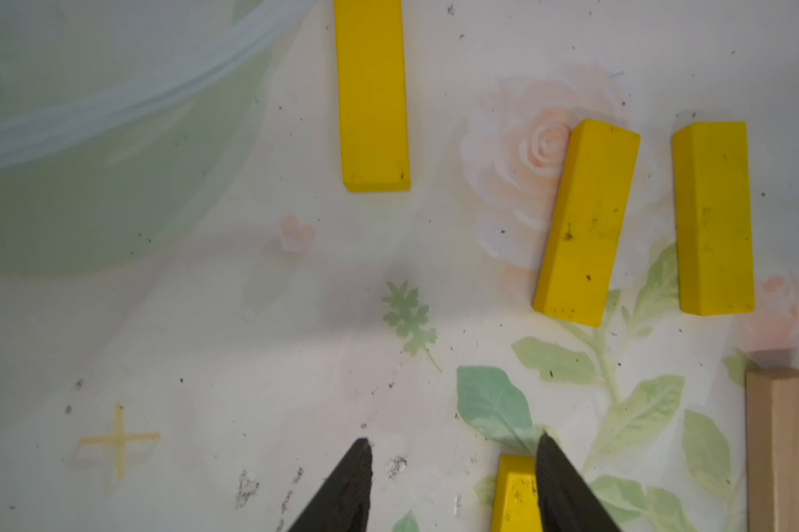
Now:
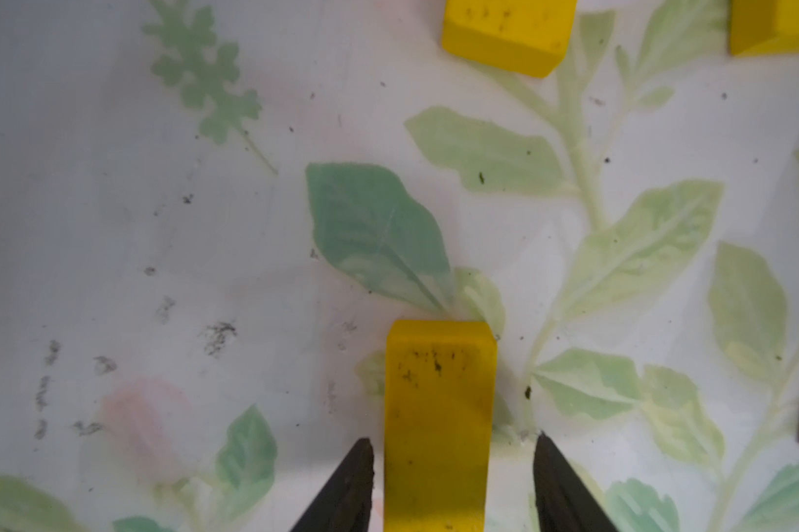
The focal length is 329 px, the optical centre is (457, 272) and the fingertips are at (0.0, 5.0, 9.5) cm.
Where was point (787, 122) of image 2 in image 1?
[716, 344]
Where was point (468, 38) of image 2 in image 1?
[547, 304]
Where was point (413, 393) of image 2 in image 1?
[518, 504]
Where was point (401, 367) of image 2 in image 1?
[513, 489]
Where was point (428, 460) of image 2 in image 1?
out of view
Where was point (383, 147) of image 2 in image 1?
[499, 357]
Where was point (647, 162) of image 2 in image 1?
[641, 365]
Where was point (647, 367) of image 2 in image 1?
[648, 488]
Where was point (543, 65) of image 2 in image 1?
[586, 322]
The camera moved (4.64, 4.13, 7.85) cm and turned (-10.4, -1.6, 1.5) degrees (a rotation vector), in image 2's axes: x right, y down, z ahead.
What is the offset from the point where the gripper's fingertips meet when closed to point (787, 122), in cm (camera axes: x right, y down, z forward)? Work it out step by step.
Same point in image 1: (716, 344)
Lens distortion: small, but non-square pixels can throw off triangulation
Depth ≈ 9.3 cm
Right of the camera ≈ 9.4 cm
Down from the camera ≈ -4.0 cm
From the fingertips = (right, down, depth) - fingertips = (9.4, -4.0, 9.3) - (0.0, 5.0, 9.5) = (9.4, -9.0, -0.2) cm
Between the fingers? no
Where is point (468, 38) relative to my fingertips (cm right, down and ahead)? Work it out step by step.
Same point in image 1: (547, 304)
Lens distortion: small, but non-square pixels can throw off triangulation
Depth ≈ 7.7 cm
Right of the camera ≈ 0.3 cm
Down from the camera ≈ -5.1 cm
From the fingertips = (right, down, depth) - fingertips = (0.3, -5.1, 7.7) - (0.0, 5.0, 9.5) = (0.3, -10.1, -1.8) cm
Between the fingers? no
